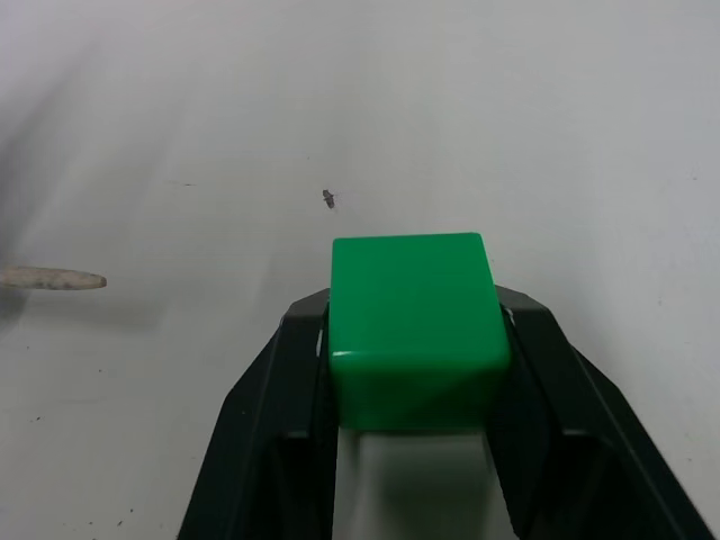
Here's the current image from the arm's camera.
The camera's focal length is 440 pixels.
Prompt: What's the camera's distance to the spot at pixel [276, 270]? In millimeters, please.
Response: 119mm.

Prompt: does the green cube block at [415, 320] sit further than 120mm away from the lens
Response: No.

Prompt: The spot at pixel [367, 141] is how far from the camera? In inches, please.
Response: 5.8in.

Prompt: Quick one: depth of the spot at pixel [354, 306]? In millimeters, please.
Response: 73mm.

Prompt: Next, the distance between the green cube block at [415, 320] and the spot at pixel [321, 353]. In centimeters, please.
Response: 1.6cm.

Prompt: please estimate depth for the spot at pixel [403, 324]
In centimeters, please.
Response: 7.0cm.

